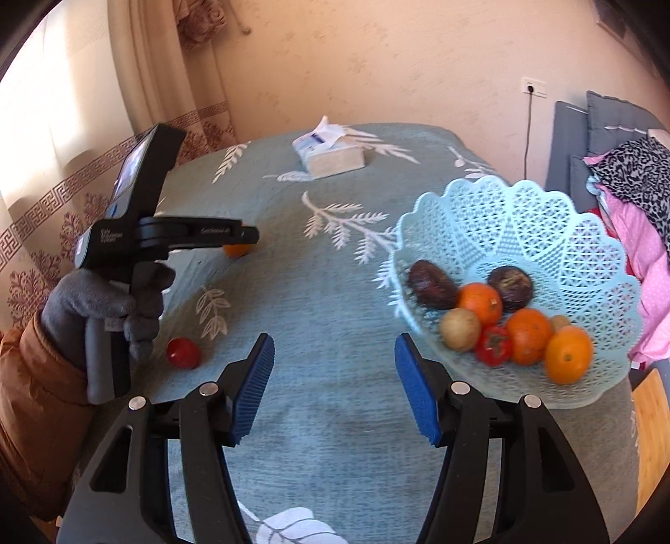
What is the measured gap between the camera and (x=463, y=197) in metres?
0.215

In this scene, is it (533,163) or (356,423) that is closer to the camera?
(356,423)

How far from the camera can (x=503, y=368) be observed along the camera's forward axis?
135 mm

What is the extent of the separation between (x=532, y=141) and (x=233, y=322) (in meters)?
1.557

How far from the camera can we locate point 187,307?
0.772 ft

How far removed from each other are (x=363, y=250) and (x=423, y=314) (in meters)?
0.117

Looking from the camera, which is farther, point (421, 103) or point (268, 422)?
point (421, 103)

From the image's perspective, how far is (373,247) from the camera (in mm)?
256

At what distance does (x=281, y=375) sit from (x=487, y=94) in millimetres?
1375

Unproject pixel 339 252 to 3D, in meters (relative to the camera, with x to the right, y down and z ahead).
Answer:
(0.008, -0.022, 0.258)

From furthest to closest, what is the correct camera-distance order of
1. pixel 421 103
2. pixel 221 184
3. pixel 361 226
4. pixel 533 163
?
pixel 533 163 > pixel 421 103 > pixel 221 184 > pixel 361 226

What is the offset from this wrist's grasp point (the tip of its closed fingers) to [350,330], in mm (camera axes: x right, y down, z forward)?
(13, 5, 62)

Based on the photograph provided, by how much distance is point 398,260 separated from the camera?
0.168 metres

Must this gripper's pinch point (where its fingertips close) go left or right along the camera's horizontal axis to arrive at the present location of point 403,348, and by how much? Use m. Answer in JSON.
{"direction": "right", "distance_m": 0.031}

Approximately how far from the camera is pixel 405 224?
0.628ft

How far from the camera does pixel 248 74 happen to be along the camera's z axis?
2.836ft

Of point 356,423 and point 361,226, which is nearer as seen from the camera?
point 356,423

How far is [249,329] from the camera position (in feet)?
0.675

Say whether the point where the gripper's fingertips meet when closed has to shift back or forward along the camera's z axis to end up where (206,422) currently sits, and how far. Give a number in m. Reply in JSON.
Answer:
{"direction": "back", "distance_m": 0.071}

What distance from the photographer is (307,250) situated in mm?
268

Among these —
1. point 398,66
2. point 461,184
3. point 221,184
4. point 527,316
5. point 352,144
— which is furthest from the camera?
point 398,66

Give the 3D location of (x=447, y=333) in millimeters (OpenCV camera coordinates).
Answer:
(67, 34, 136)

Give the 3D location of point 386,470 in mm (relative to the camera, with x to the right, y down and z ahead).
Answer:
(31, 110, 112)

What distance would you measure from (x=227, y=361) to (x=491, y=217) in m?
0.273

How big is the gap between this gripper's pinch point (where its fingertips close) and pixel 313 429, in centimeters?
6.1

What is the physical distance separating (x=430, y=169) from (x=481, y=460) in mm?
403

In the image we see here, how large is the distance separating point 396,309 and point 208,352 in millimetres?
160
